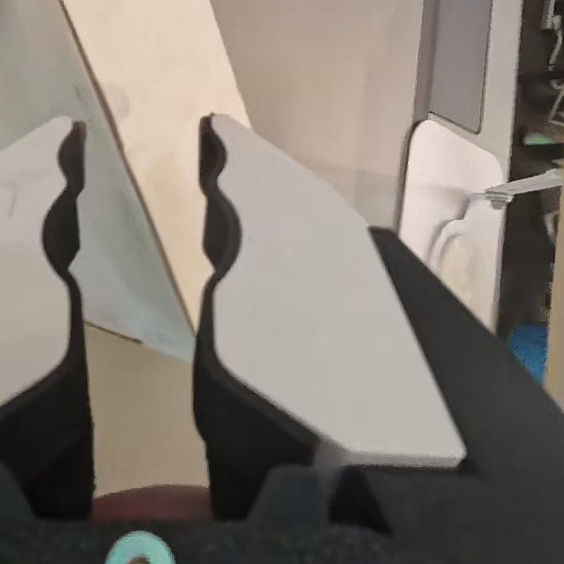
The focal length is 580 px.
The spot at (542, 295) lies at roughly two hundred forty-two centimetres from the camera.
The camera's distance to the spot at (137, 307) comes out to twenty centimetres.
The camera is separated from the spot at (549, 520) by seven centimetres.
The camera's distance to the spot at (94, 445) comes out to twenty-nine centimetres.
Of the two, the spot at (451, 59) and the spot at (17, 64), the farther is the spot at (451, 59).
